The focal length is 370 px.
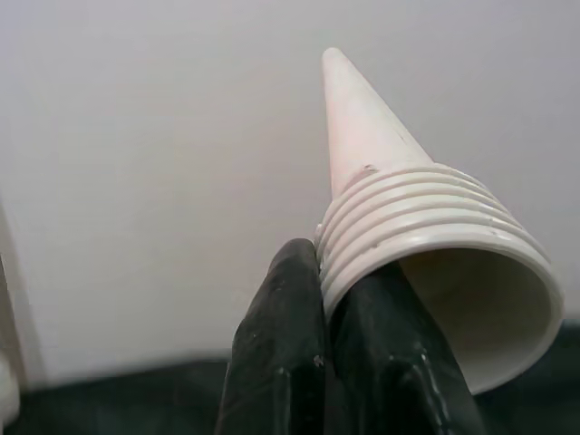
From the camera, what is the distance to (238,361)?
0.060 meters

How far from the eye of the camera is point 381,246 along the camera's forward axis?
0.065 metres

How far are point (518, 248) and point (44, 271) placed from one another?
50.4 cm

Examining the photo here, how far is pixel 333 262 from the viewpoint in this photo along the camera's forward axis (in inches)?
2.82

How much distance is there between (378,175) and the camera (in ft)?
0.261

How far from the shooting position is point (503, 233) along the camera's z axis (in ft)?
0.210

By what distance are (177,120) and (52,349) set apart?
31.2 cm

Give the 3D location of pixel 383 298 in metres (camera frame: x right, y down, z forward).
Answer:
(0.015, 0.014, 0.061)

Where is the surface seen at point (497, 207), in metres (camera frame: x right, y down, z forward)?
(0.041, -0.001, 0.072)

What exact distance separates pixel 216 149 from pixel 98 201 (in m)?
0.153

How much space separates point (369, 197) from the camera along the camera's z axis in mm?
76

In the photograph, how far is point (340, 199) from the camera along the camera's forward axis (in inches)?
3.32

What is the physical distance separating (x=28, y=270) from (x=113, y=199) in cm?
13.4

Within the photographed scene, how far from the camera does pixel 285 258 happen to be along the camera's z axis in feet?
0.237

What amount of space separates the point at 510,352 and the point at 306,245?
0.159 feet

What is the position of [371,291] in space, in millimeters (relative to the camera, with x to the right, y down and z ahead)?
(14, 13, 62)

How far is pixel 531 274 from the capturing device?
71 millimetres

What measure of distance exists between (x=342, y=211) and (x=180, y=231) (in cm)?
38.8
